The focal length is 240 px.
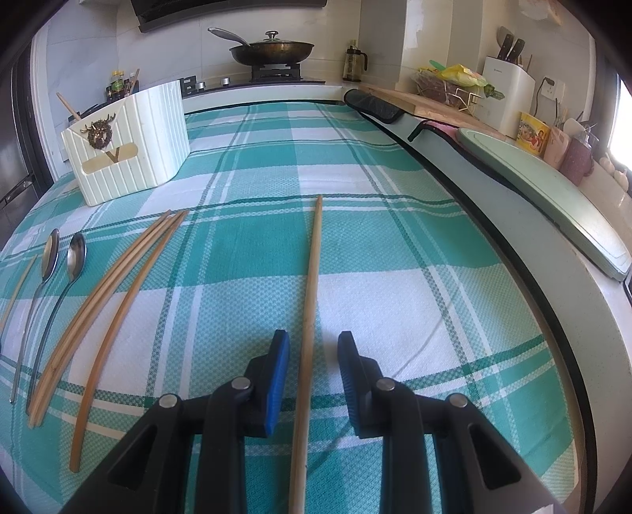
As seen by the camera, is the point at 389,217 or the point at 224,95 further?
the point at 224,95

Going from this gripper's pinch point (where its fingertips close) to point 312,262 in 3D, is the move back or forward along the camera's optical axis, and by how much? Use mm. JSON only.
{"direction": "forward", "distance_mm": 33}

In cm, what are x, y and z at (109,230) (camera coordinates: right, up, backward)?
(-21.4, 4.6, -18.8)

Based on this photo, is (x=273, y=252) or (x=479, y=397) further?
(x=273, y=252)

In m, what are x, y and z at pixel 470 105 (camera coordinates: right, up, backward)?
(0.486, 0.514, -0.488)

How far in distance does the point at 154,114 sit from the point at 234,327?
25.1 cm

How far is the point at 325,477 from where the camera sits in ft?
0.262

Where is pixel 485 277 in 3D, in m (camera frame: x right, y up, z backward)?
(0.140, -0.003, -0.160)

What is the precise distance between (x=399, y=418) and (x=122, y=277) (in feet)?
0.653

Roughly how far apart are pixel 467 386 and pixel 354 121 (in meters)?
0.508

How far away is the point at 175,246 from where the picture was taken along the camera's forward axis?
17.4 centimetres

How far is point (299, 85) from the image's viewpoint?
21.30 inches

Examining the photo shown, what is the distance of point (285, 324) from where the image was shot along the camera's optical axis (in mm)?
134

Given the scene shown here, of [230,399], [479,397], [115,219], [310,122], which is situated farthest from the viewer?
[310,122]

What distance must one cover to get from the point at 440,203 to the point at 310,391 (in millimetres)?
225

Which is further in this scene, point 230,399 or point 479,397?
point 479,397

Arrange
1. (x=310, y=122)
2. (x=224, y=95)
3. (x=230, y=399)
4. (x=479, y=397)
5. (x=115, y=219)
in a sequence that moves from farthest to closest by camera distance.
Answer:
(x=224, y=95) > (x=310, y=122) > (x=115, y=219) > (x=479, y=397) > (x=230, y=399)

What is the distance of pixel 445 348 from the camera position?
12.2cm

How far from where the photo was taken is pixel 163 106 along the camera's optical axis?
0.191m

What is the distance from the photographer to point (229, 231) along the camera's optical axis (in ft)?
0.608

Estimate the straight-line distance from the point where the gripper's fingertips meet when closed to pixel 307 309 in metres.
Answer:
0.019

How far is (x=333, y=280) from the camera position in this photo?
0.506 ft

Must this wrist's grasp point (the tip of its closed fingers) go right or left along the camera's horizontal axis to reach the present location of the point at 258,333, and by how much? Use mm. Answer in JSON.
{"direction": "left", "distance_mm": 31}

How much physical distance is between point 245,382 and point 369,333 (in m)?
0.078

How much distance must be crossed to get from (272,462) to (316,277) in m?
0.111

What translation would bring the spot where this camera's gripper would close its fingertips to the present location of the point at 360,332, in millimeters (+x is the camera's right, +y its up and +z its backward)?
(26, 4, -2)

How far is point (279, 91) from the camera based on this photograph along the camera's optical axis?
54.5cm
